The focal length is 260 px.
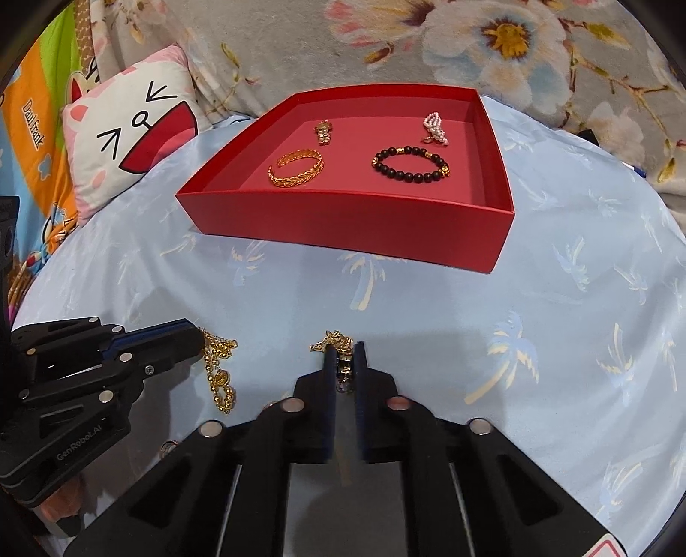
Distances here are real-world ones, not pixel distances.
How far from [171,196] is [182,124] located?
0.250m

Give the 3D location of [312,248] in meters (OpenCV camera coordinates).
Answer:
(-0.022, -0.027, 0.180)

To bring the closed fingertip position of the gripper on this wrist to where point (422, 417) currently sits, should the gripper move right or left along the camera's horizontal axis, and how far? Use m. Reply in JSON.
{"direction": "right", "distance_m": 0.022}

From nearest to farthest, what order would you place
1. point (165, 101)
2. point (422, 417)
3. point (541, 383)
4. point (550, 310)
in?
point (422, 417) → point (541, 383) → point (550, 310) → point (165, 101)

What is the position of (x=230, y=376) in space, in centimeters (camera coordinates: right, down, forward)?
(-6.1, 4.7, 12.8)

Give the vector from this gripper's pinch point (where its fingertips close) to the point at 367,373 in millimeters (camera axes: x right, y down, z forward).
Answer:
(8, -4, -31)

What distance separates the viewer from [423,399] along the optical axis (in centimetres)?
11.0

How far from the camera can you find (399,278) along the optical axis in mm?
154

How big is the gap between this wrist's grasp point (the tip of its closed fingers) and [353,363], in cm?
1.0

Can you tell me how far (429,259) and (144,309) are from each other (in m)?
0.213

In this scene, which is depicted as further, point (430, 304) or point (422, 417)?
point (430, 304)

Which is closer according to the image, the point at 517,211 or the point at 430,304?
the point at 430,304

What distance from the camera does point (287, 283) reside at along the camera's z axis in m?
0.163

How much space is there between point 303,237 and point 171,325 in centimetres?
10.2

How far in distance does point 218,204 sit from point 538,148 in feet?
1.078

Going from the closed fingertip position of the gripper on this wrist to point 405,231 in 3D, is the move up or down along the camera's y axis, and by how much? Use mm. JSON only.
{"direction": "up", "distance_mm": 68}

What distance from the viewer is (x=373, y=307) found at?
14.5 cm

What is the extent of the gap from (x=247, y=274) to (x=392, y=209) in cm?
10.5

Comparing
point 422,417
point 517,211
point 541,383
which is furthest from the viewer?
point 517,211

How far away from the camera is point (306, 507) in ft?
0.275

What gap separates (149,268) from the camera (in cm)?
19.9

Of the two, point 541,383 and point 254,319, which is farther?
point 254,319

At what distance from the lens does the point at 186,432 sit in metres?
0.108

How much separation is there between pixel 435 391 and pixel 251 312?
0.366 feet

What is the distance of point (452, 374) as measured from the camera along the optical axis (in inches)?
4.52

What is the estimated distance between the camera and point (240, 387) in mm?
124

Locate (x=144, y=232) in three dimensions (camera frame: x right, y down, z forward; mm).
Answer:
(-236, -66, 245)
